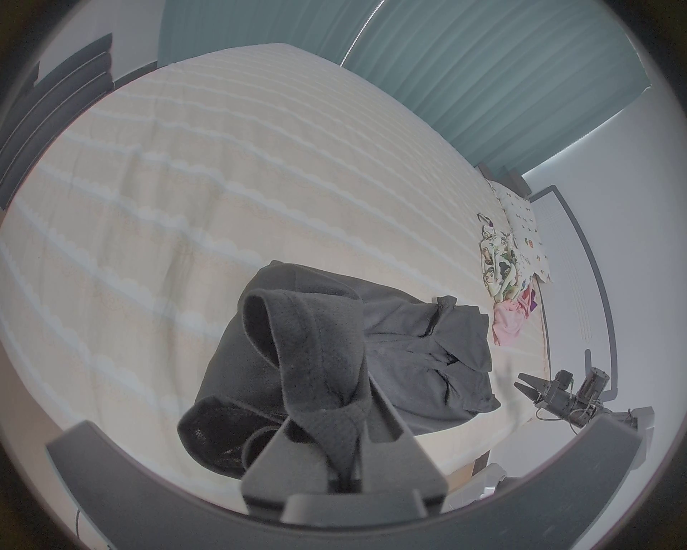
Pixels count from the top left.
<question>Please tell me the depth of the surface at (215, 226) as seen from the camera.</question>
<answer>17.0 cm</answer>
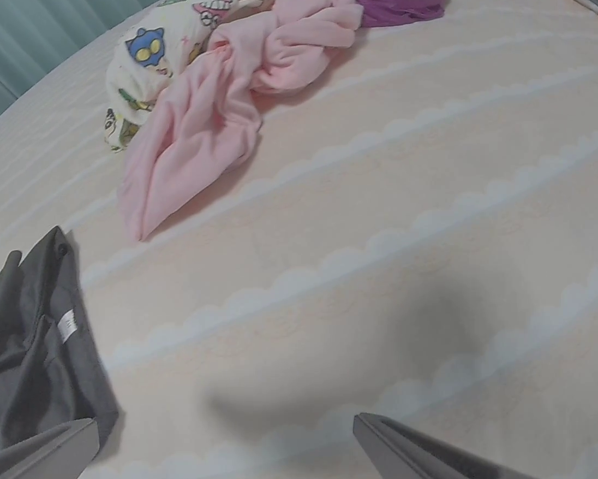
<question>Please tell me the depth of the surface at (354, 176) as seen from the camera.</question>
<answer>19.1 cm</answer>
